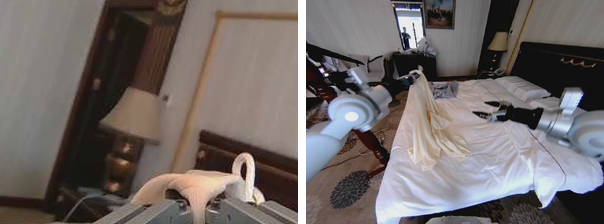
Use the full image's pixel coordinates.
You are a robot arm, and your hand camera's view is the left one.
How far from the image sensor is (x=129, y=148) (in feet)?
9.07

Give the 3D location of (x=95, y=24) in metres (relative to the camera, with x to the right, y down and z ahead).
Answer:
(-0.510, -0.835, 3.878)

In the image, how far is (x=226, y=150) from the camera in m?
2.35

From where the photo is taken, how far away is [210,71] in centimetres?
266.0

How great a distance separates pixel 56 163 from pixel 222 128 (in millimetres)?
1945

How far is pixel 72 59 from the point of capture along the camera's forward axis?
3807mm

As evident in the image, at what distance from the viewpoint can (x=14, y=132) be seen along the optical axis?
11.809 ft

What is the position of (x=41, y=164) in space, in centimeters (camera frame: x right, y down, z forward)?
(-99.7, 48.3, 381.4)

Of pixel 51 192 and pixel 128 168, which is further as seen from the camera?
pixel 51 192

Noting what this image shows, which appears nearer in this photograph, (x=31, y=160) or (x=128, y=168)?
(x=128, y=168)

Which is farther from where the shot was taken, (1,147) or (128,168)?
(1,147)

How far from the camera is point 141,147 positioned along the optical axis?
2.97 m

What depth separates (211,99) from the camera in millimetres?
2600

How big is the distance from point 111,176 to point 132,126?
39.7 cm

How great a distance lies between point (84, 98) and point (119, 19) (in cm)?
82.6

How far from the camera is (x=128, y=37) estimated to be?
3.87 metres

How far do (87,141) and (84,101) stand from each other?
37.3 cm
